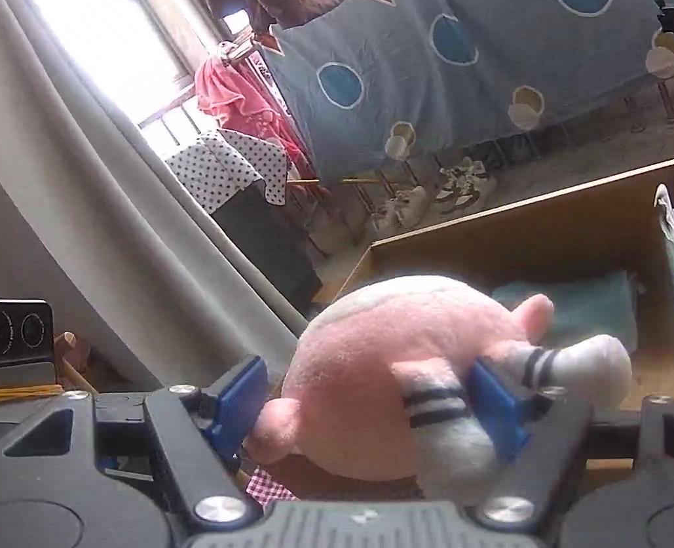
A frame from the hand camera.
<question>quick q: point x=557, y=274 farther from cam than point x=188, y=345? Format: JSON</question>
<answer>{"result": false}</answer>
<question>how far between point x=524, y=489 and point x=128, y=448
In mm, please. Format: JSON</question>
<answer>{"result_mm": 68}</answer>
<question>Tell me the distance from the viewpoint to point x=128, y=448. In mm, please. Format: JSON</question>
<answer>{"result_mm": 82}</answer>
